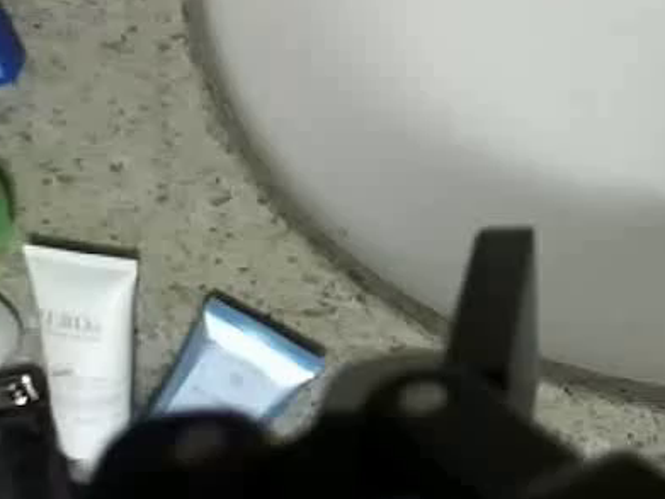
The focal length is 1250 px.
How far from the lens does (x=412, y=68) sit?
1.568 feet

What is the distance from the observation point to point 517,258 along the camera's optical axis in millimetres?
146

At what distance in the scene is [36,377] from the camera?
24.47 inches

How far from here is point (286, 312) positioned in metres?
0.56

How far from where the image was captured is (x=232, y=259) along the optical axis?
0.55 m

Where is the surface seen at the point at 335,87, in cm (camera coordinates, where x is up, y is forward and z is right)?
(6.3, 49.1, 0.2)

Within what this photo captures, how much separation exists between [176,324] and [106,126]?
103mm

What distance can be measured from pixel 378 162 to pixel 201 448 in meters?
0.41

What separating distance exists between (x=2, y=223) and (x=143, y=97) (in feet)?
0.30

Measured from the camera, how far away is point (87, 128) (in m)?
0.53

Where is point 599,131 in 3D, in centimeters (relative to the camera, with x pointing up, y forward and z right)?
(4.7, 49.4, 10.6)

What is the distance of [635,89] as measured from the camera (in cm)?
47.2

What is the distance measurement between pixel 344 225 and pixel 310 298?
3.6 cm

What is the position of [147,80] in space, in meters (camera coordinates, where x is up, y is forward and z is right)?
(0.065, 0.503, -0.068)

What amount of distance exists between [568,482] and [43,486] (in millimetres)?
554

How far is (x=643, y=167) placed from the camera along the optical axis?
507mm

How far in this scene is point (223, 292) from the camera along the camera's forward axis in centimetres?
56.2
